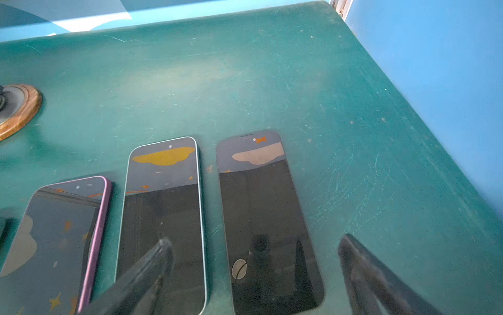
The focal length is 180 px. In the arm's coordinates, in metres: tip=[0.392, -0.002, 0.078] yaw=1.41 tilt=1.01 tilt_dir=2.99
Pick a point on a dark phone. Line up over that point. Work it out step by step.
Dark phone: pixel (276, 283)
Where the gripper would land: (252, 250)
Error right in the image ~ 0.019 m
Error up in the image ~ -0.022 m
Image right, in the arm's axes = (cos(yaw), sin(yaw)) = (cos(1.41), sin(1.41)) = (0.160, 0.987)
Image up, in the arm's axes = (-sin(yaw), cos(yaw)) = (-0.987, 0.160)
Move = error right * image right + error up * image up = 0.019 * (0.160, 0.987) + (-0.022) * (-0.987, 0.160) = (0.025, 0.015) m
New position = tip + move = (0.392, -0.002) + (0.025, 0.015) = (0.417, 0.013) m
Distance to move = sqrt(0.025**2 + 0.015**2) = 0.029 m
Lined up already (within 0.02 m)? 0.029 >= 0.02, so no
